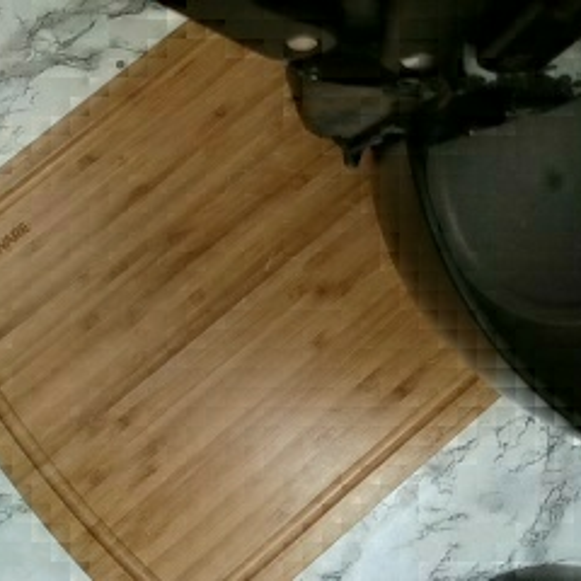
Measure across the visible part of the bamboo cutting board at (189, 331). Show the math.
Real size ≈ 29.7 cm
Edges: (39, 141), (345, 528)
Apparent size = √((345 - 39)² + (528 - 141)²) = 493 px
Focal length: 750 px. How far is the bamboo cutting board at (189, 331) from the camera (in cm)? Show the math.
Distance from the camera = focal length × real size / apparent size = 750 × 29.7 / 493 = 45.2 cm
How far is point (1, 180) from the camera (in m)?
0.47
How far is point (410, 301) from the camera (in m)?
0.43
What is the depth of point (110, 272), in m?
0.45
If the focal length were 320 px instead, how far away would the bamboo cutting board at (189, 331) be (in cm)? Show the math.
Distance from the camera = focal length × real size / apparent size = 320 × 29.7 / 493 = 19.3 cm
